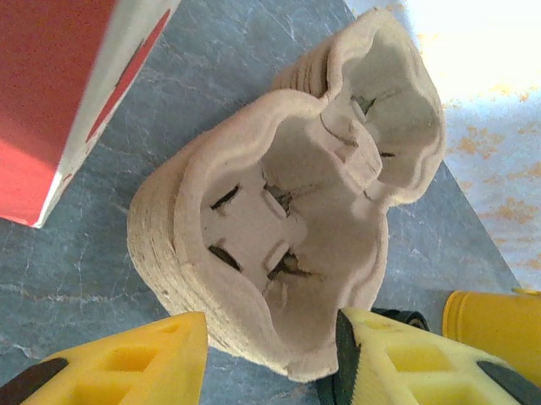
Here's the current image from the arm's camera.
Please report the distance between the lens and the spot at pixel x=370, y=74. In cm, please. Close to 22.8 centimeters.
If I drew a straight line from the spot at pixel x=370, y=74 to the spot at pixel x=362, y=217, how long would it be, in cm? Roughly 11.2 centimeters in a straight line.
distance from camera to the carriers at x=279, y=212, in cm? The carriers at x=279, y=212 sits about 18.1 centimeters away.
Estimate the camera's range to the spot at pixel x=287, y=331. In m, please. The spot at pixel x=287, y=331 sits about 0.141 meters away.
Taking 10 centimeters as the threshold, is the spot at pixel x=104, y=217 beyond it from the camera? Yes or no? Yes
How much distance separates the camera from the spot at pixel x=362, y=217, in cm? Somewhere near 17.5 centimeters.
